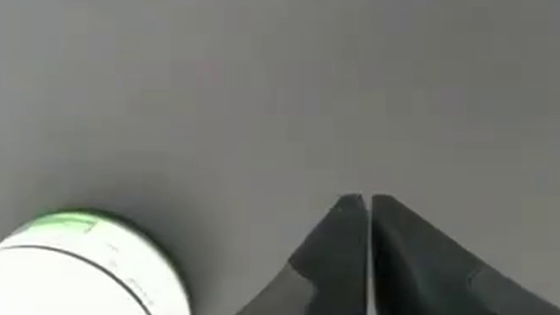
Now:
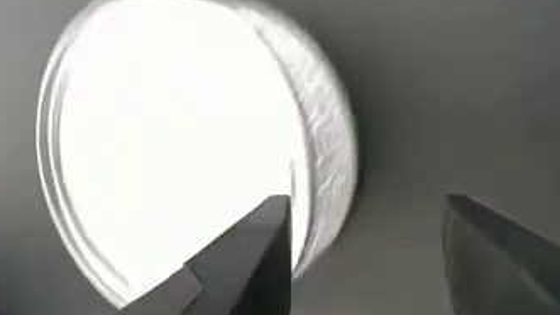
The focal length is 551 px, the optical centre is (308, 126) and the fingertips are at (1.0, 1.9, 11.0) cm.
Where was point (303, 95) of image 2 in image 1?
[131, 284]
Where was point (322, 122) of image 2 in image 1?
[150, 293]
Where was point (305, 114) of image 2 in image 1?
[137, 296]
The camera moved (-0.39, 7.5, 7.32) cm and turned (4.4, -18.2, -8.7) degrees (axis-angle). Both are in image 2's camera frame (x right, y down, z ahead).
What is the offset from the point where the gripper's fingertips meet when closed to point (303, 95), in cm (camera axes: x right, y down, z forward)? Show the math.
Same point in image 1: (131, 284)
Lens distortion: small
Without the rotation = (131, 284) rotated by (-4.4, 18.2, 8.7) degrees = (285, 306)
Disparity in y = 306 - 95 = 211 px
Pixels from centre = 306 - 126 = 180 px
Depth = (focal length * move down - pixels from centre * move ahead) / disparity = (551 * 7.5 - 180 * 7.32) / 211 = (4132.5 - 1317.6) / 211 = 2814.9 / 211 = 13.3 cm
Right of the camera = (x - centre x) * depth / focal length = (303 - 308) * 13.3 / 551 = -0.1 cm
Down from the camera = (y - centre y) * depth / focal length = (95 - 126) * 13.3 / 551 = -0.7 cm
Offset = (right, down, depth) - fingertips = (-0.1, -0.7, 13.3) - (1.0, 1.9, 11.0) = (-1.1, -2.6, 2.3) cm
If I closed now, would that point be between the fingertips? no
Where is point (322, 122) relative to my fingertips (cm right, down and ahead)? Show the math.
Same point in image 1: (150, 293)
Lens distortion: small
Without the rotation = (150, 293) rotated by (-4.4, 18.2, 8.7) degrees = (301, 319)
Disparity in y = 319 - 122 = 197 px
Pixels from centre = 319 - 126 = 193 px
Depth = (focal length * move down - pixels from centre * move ahead) / disparity = (551 * 7.5 - 193 * 7.32) / 197 = (4132.5 - 1412.76) / 197 = 2719.74 / 197 = 13.8 cm
Right of the camera = (x - centre x) * depth / focal length = (322 - 308) * 13.8 / 551 = 0.4 cm
Down from the camera = (y - centre y) * depth / focal length = (122 - 126) * 13.8 / 551 = -0.1 cm
Offset = (right, down, depth) - fingertips = (0.4, -0.1, 13.8) - (1.0, 1.9, 11.0) = (-0.6, -2.0, 2.8) cm
If I closed now, would that point be between the fingertips? no
